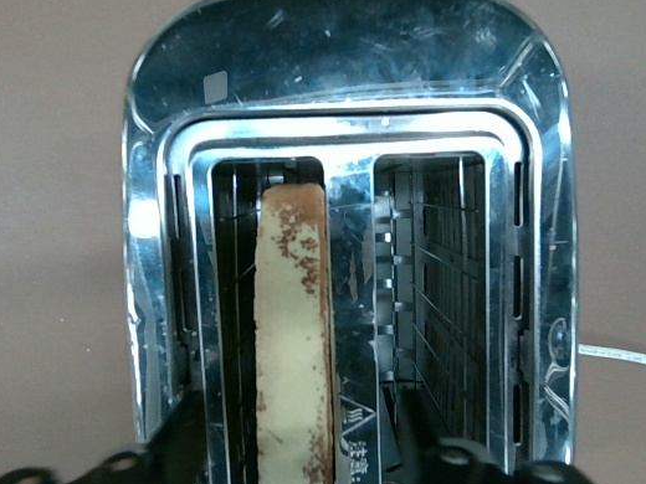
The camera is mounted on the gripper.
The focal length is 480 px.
Q: Say how far the tool tip is from the toast.
a. 2.0 inches
b. 4.2 inches
c. 8.8 inches
A: a
